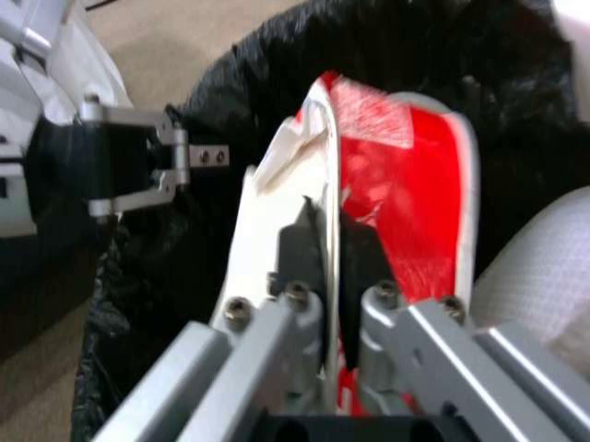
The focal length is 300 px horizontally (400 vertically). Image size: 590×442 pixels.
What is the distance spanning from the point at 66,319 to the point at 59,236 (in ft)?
0.899

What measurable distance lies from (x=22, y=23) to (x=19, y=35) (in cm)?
1.5

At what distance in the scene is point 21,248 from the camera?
0.439m

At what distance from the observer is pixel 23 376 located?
59.3cm

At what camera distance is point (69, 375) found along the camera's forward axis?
57.7cm

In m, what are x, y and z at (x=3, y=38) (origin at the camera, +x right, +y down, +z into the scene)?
(-0.352, -0.162, 0.358)

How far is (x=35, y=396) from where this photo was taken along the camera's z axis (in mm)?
564

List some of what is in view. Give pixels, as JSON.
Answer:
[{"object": "red-and-white packet", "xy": [399, 190]}]

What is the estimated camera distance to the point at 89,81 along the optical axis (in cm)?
43.7

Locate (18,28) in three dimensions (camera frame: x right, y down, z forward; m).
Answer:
(-0.348, -0.178, 0.371)

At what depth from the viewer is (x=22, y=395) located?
570 millimetres

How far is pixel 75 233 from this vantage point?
0.474m

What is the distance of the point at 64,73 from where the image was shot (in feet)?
1.337
